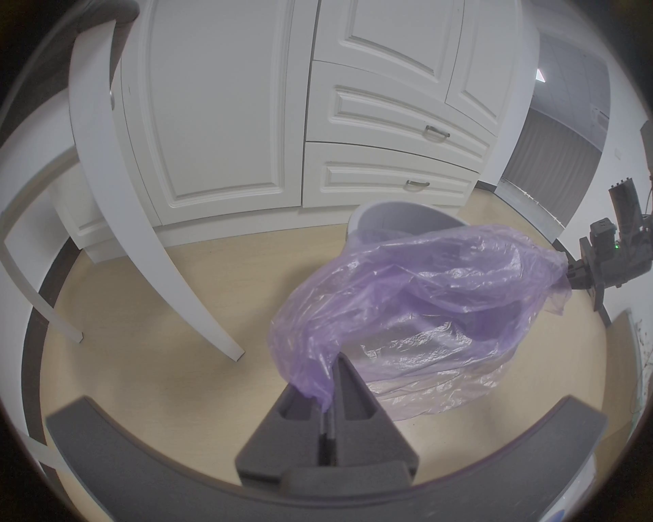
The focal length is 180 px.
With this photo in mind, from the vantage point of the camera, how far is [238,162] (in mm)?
347

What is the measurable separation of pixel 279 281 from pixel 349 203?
31.6 centimetres

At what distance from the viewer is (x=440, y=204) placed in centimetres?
65.9

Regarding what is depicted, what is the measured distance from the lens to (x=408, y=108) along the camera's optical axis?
345mm

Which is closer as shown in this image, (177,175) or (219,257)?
(177,175)

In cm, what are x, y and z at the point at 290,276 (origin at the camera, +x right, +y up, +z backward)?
(-8.7, -3.5, -42.1)

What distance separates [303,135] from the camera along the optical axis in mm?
348

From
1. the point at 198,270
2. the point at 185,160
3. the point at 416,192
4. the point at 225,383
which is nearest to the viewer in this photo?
the point at 225,383

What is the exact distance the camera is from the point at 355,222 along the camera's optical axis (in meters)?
0.173

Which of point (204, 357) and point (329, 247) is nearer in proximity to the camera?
point (204, 357)

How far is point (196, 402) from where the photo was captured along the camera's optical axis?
20.3 centimetres

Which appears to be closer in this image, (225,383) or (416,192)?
(225,383)

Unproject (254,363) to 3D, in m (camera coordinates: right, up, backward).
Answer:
(-0.129, -0.181, -0.274)

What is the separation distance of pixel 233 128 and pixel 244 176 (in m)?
0.114

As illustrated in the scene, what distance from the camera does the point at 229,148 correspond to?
31.6 centimetres

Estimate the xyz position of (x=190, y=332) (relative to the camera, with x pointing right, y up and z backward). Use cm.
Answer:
(-27.3, -14.4, -28.6)

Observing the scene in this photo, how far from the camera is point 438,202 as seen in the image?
64.5 cm

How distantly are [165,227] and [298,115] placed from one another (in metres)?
0.455

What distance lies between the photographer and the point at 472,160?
0.519 metres

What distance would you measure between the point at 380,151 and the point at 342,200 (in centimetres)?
18.0

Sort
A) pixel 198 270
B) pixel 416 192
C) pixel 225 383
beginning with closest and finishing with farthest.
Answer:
pixel 225 383 → pixel 198 270 → pixel 416 192

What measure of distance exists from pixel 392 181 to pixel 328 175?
0.219 meters

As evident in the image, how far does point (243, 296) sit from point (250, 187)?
0.266m
